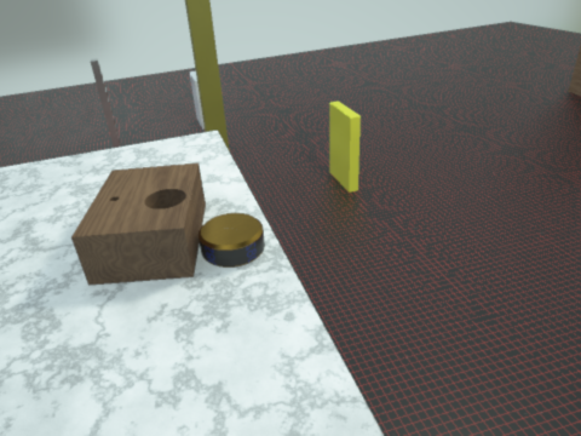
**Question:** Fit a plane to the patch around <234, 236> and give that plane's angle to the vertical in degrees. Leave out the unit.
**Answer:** 90

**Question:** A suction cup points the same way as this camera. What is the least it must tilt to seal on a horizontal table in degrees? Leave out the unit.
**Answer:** 58

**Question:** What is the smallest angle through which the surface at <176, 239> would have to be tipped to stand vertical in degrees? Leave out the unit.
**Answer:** 0

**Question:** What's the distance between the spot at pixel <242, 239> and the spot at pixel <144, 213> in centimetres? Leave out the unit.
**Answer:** 12.5

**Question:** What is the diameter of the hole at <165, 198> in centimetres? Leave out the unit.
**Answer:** 5.4

